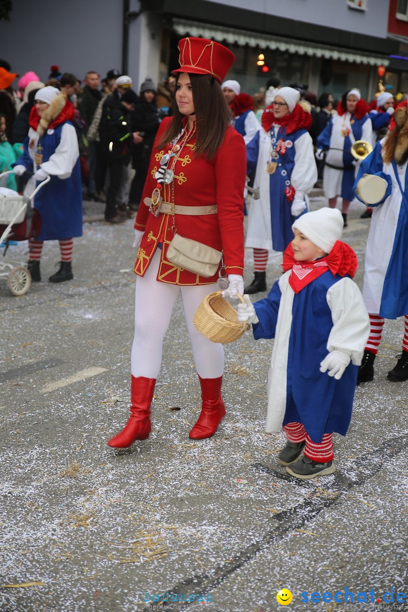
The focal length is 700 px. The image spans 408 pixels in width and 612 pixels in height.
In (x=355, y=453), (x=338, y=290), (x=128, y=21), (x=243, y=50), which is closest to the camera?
(x=338, y=290)

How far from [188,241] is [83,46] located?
14.3 m

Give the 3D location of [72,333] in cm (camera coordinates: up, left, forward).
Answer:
(-23, 110, 584)

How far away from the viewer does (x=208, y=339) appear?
3.56 metres

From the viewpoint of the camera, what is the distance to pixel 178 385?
481 centimetres

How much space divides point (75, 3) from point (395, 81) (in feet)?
43.4

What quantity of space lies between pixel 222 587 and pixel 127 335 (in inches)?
129

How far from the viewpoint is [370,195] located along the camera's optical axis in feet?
15.2

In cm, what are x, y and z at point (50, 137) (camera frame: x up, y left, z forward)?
(165, 151, 683)

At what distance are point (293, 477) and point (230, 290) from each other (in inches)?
41.1

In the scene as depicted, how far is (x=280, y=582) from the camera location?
9.16ft

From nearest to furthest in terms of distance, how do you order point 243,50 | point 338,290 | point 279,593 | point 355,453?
point 279,593 < point 338,290 < point 355,453 < point 243,50

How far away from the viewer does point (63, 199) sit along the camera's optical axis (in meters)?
7.05

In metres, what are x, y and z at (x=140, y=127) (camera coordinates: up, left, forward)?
(2.76, 0.99, 10.79)

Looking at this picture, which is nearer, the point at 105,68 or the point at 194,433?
the point at 194,433

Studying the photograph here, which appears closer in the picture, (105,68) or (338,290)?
(338,290)

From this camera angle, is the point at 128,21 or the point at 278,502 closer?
the point at 278,502

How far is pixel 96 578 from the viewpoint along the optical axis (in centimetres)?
279

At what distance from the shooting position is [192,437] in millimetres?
3988

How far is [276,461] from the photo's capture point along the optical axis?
12.4 ft

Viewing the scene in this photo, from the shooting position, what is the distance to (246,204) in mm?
11891

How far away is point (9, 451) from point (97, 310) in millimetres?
2766

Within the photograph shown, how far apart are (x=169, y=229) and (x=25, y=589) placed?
186cm
